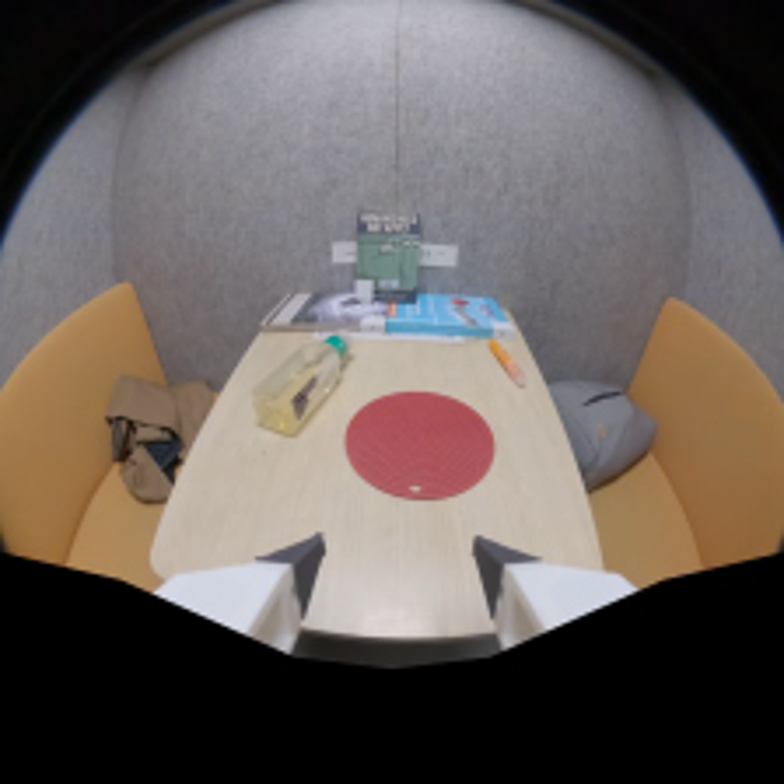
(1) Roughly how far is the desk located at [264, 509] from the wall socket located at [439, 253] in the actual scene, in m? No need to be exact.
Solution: 0.63 m
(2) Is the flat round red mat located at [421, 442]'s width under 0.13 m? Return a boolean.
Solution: false
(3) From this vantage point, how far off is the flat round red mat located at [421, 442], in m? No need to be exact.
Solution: 0.35 m
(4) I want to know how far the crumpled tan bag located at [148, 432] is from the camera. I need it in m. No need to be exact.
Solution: 0.60 m
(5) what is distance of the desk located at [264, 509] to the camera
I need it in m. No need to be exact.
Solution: 0.27 m
